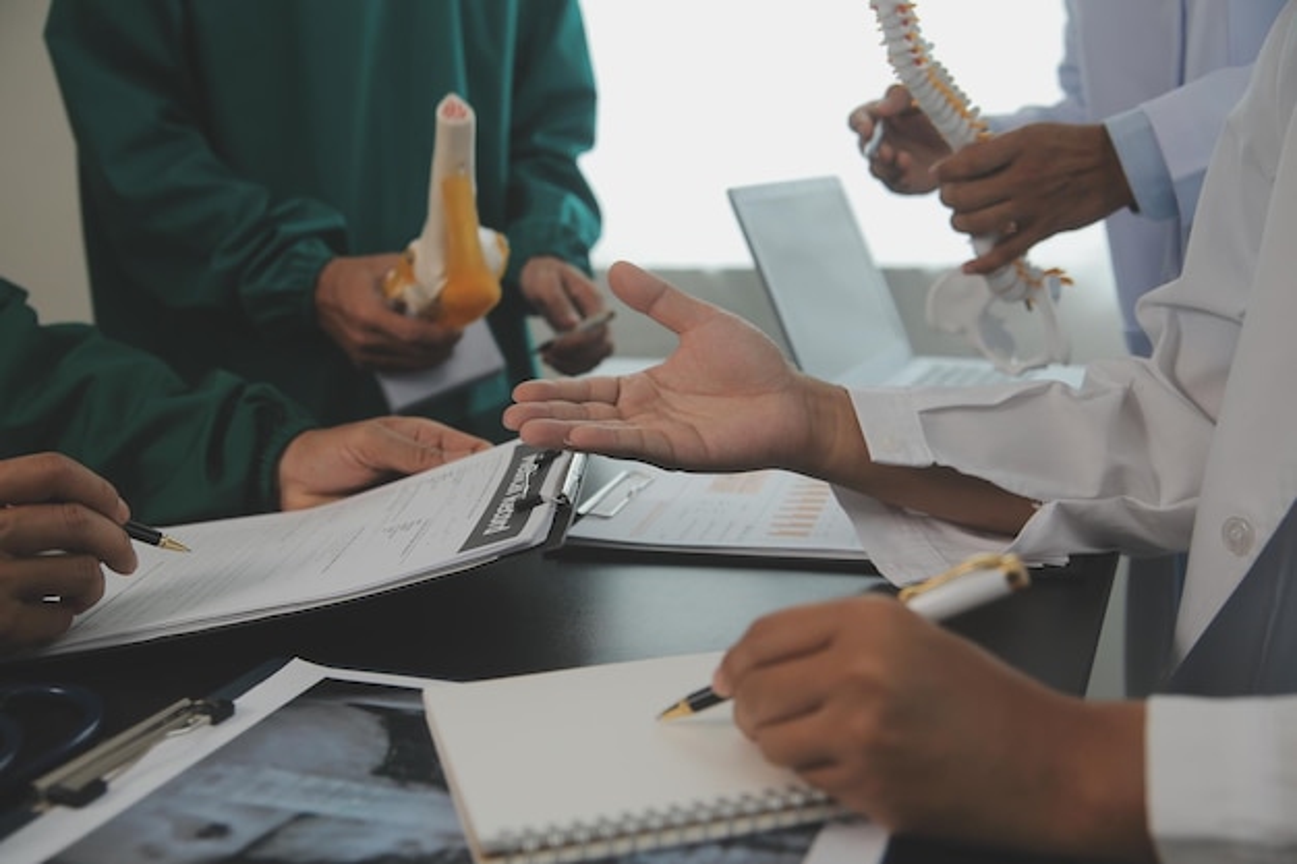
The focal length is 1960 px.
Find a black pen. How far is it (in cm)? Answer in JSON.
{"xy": [918, 599], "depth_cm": 75.9}
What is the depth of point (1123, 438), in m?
1.027
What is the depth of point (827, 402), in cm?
101.8
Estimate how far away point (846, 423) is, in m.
1.013
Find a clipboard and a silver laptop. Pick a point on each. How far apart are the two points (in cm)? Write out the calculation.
Clipboard: pixel (334, 548), depth ≈ 95.0 cm
Silver laptop: pixel (842, 293), depth ≈ 154.7 cm
Offset across the image ≈ 34.7 cm
Depth offset = 154.7 - 95.0 = 59.7 cm
Total distance = √(offset across the image² + depth offset²) = √(34.7² + 59.7²) = 69.1 cm
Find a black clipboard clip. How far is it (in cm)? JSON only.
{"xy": [123, 753], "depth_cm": 77.7}
